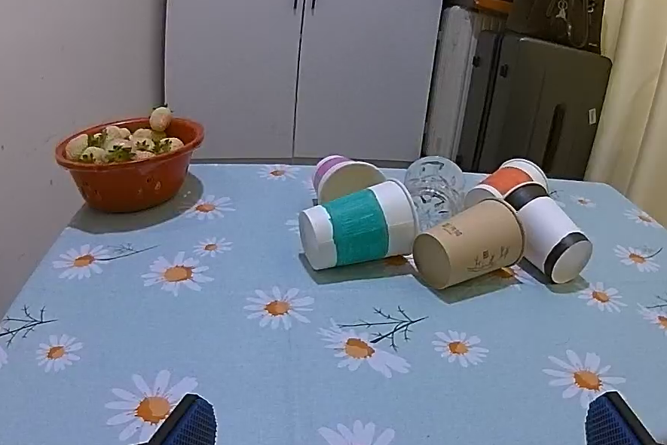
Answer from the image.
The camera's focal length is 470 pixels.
Query: Along whichever side is longest, how long is the brown cup seen at x=475, y=243?
Result: 4.0 inches.
Query: Edge to edge, how wide is the brown cup seen at x=475, y=243?
Result: 2.2 inches.
Query: How far back from the lens is the brown cup seen at x=475, y=243?
Result: 15.6 inches.
